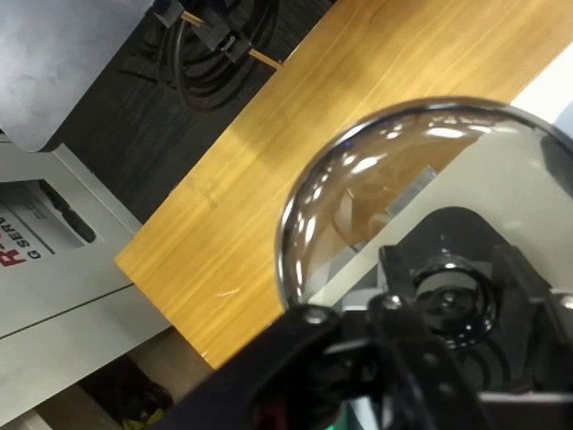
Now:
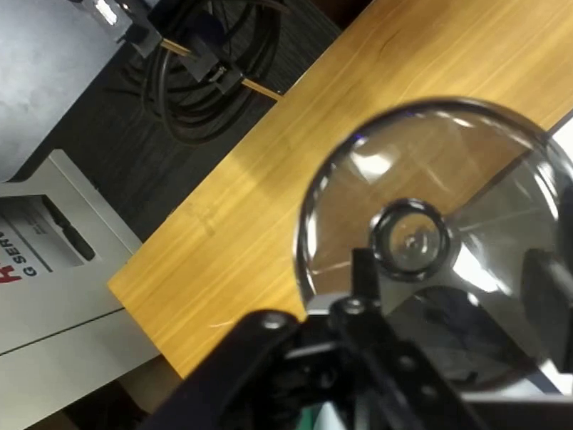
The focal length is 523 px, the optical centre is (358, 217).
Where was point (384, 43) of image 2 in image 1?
[373, 14]
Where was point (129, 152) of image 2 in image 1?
[123, 134]
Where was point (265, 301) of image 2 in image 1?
[268, 270]
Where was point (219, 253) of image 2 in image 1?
[222, 225]
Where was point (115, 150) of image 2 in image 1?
[109, 133]
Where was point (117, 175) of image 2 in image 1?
[113, 158]
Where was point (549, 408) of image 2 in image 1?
on the gripper
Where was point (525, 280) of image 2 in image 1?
moved
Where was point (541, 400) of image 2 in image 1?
on the gripper
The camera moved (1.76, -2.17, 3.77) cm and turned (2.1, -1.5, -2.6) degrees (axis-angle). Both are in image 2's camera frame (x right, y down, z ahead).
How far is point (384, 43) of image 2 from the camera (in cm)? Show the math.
Same point in image 1: (373, 14)
Lens distortion: small
With the camera's turn undone = (373, 14) rotated by (-2.1, 1.5, 2.6) degrees = (395, 37)
Shift in x = 395 − 384 = 11 px
Pixels from centre = 395 − 358 = 37 px
Depth = (focal length × move right − pixels from centre × move ahead) ÷ shift = (523 × 1.76 − 37 × 3.77) ÷ 11 = (920.48 − 139.49) ÷ 11 = 780.99 ÷ 11 = 71.0 cm
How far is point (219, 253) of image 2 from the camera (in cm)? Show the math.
Same point in image 1: (222, 225)
Lens distortion: small
With the camera's turn undone = (222, 225) rotated by (-2.1, 1.5, 2.6) degrees = (236, 238)
Shift in x = 236 − 219 = 17 px
Pixels from centre = 236 − 358 = -122 px
Depth = (focal length × move right − pixels from centre × move ahead) ÷ shift = (523 × 1.76 − (-122) × 3.77) ÷ 17 = (920.48 − (-459.94)) ÷ 17 = 1380.42 ÷ 17 = 81.2 cm
